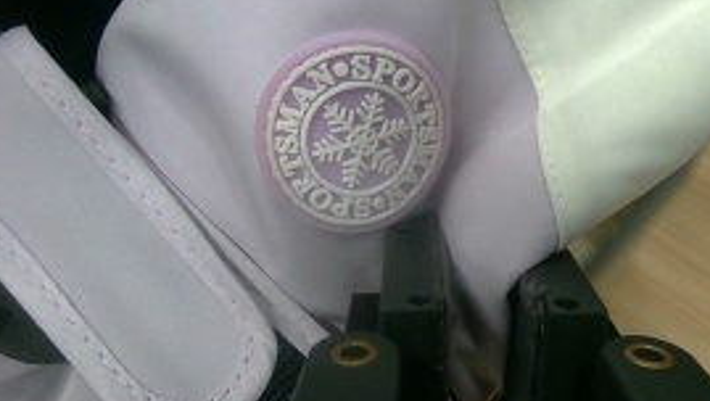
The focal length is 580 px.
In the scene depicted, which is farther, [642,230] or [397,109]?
[642,230]

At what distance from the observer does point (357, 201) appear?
0.086 meters

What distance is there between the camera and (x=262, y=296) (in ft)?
0.280

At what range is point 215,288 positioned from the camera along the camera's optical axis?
0.083 meters

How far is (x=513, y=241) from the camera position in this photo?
85 millimetres

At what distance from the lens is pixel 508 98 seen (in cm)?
8.6

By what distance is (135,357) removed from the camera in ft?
0.261

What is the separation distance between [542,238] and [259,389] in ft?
0.151

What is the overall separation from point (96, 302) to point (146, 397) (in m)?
0.015

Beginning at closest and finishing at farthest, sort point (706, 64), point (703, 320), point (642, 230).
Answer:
point (706, 64) < point (703, 320) < point (642, 230)

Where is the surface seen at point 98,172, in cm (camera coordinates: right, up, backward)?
(-3.6, 0.4, -8.5)

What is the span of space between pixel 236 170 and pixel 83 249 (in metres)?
0.023

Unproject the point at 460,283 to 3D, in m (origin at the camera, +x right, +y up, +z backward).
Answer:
(0.017, -0.013, -0.089)

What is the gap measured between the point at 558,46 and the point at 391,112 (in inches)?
1.04

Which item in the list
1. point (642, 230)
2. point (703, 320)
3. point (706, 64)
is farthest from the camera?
point (642, 230)

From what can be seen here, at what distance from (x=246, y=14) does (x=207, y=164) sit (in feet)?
0.072

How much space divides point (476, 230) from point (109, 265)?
5.3 centimetres

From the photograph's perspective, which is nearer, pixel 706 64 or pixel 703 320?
pixel 706 64

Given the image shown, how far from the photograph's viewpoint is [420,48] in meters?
0.082

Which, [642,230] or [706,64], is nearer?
[706,64]

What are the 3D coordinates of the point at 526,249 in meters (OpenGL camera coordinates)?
(0.026, -0.007, -0.084)

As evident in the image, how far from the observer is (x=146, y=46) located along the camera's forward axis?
8.5cm

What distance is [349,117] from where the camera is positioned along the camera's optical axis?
82 millimetres
